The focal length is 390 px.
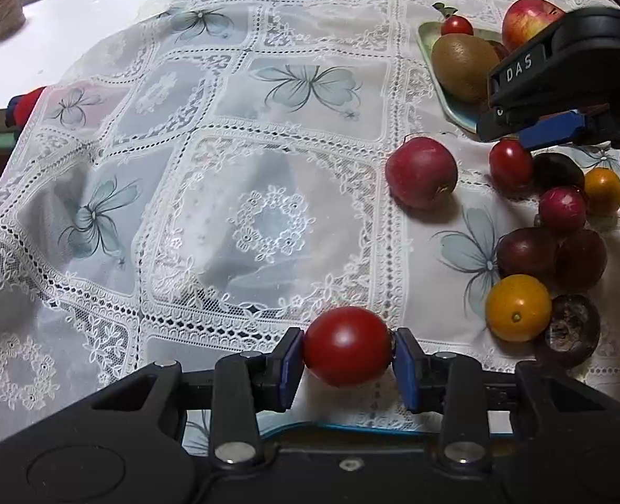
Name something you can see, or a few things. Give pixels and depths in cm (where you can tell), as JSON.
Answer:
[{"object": "red tomato", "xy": [348, 346], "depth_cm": 13.4}, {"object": "white side table", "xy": [34, 36]}, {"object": "large red fruit", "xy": [420, 172], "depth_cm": 20.1}]

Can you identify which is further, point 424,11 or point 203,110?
point 424,11

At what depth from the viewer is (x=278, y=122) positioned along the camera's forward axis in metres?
0.245

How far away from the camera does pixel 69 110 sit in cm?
31.6

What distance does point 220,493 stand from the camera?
0.052m

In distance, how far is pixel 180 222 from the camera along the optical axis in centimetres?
20.8

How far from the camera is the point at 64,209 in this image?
23.0cm

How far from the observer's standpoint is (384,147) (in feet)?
0.798

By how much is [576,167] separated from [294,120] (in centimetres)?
20.7

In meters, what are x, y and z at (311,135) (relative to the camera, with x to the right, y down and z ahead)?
(0.000, -0.075, 0.242)

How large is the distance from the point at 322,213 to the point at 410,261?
5.5 centimetres

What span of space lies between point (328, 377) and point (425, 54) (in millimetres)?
291

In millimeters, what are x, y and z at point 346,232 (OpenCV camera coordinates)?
(20, -11, 212)

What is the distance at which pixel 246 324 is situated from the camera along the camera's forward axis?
0.634 feet

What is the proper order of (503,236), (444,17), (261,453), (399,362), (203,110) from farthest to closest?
(444,17) > (203,110) > (503,236) > (399,362) > (261,453)

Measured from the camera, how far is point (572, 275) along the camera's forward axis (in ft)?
0.650

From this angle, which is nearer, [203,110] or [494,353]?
[494,353]

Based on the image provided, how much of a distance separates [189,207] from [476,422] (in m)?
0.187
